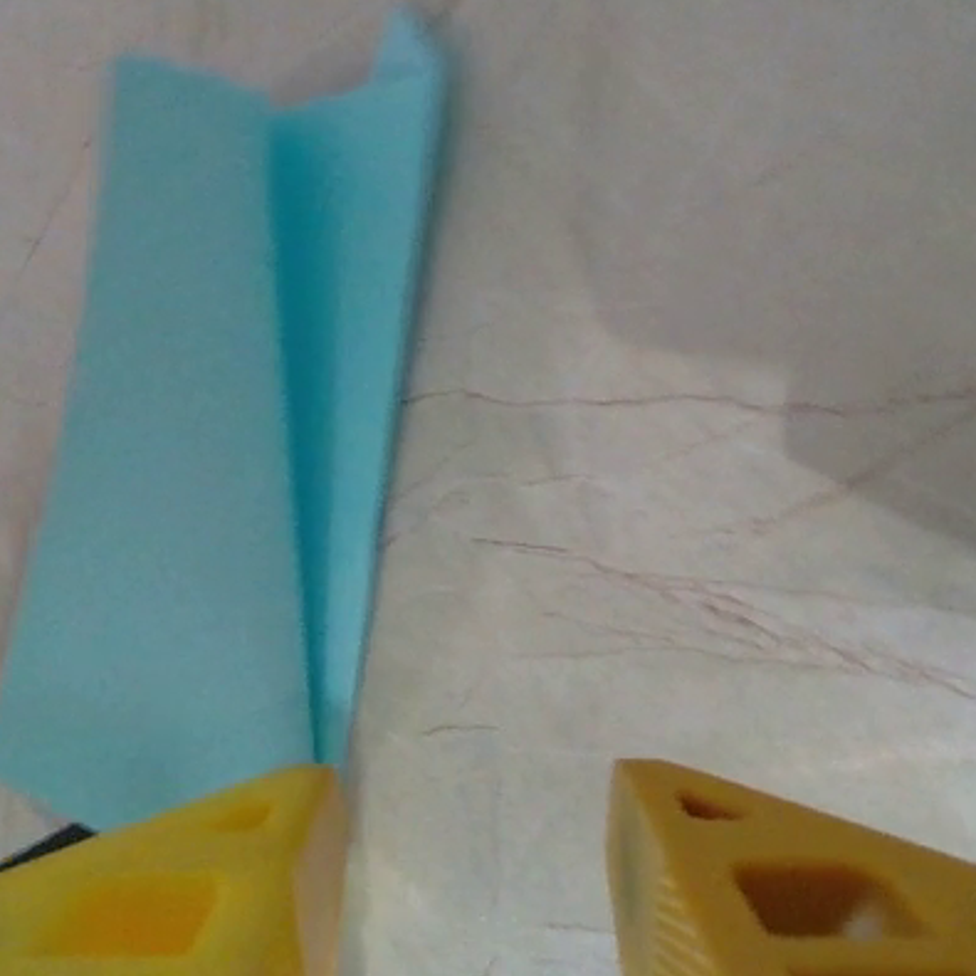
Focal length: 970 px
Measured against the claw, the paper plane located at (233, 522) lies left.
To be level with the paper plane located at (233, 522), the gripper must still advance 8.4 cm.
